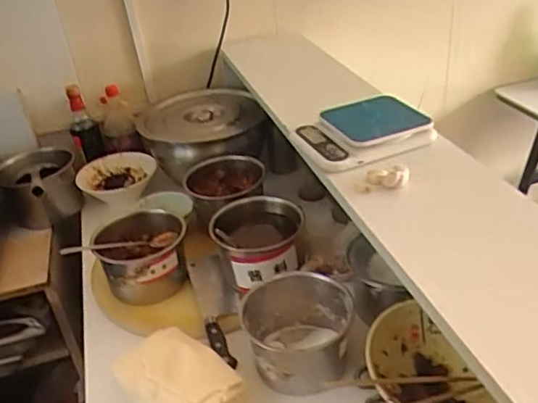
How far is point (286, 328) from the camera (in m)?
0.757
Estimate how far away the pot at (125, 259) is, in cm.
97.9
